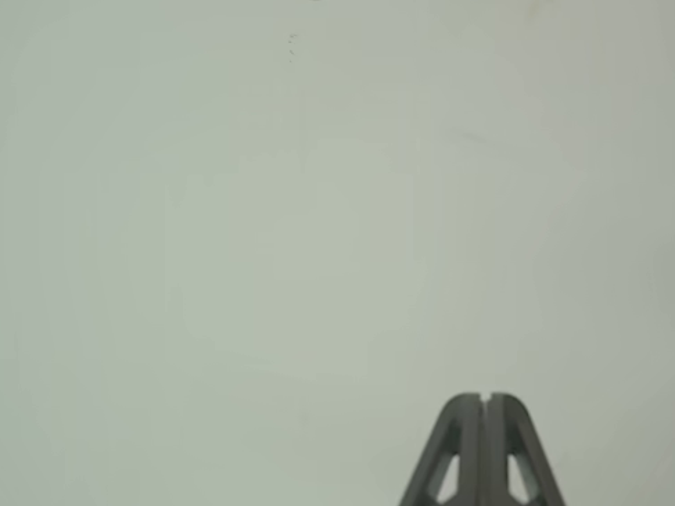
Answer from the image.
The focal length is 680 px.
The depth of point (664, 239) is 54 cm.
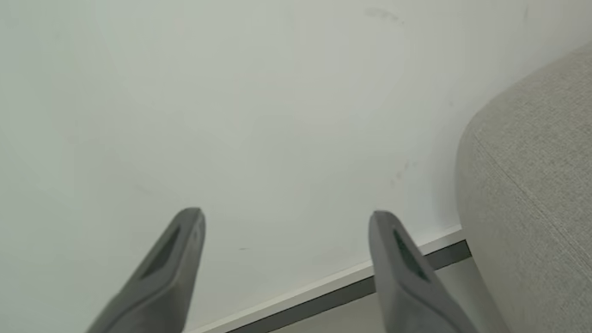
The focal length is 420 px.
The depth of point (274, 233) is 69 cm.
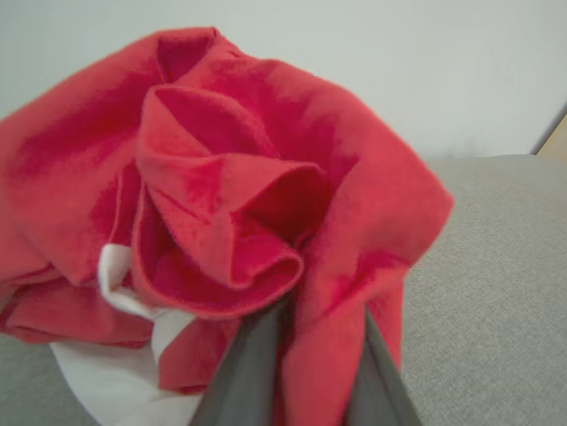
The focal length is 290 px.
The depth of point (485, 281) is 18 cm.
